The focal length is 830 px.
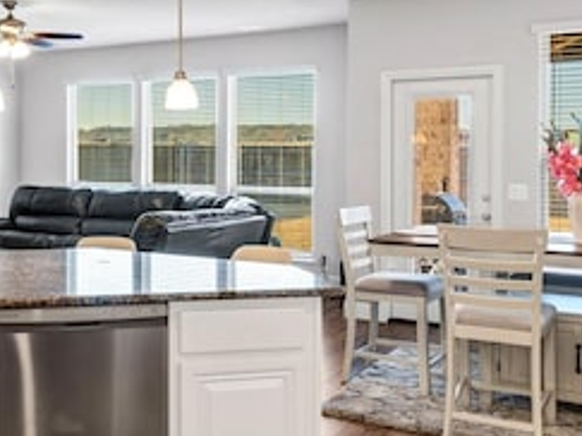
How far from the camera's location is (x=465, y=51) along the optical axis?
6.56 metres

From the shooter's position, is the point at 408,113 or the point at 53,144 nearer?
the point at 408,113

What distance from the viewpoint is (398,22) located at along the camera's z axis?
681cm

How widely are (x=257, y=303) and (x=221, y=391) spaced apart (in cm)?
33

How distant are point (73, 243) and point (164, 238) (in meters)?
2.31

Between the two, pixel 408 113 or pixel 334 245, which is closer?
pixel 408 113

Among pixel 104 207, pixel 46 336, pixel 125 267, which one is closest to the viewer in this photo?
pixel 46 336

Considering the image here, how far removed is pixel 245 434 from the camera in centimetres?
295

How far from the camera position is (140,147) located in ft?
31.9

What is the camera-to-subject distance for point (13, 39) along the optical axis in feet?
15.8

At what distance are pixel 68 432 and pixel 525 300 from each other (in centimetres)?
219

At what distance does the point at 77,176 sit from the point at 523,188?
18.6 feet

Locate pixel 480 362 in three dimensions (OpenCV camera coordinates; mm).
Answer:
(992, 776, 4699)

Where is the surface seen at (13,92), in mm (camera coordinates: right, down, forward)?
(-3582, -1621, 10234)

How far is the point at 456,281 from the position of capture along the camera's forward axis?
4.04 m

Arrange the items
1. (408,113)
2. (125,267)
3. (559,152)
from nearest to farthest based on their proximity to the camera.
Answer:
(125,267)
(559,152)
(408,113)

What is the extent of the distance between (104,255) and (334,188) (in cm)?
526

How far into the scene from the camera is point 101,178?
997cm

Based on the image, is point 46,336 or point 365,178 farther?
point 365,178

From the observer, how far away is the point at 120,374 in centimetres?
280

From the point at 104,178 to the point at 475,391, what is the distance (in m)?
6.36

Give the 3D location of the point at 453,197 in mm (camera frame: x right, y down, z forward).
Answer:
(1225, -164, 6673)

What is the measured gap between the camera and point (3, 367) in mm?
2643
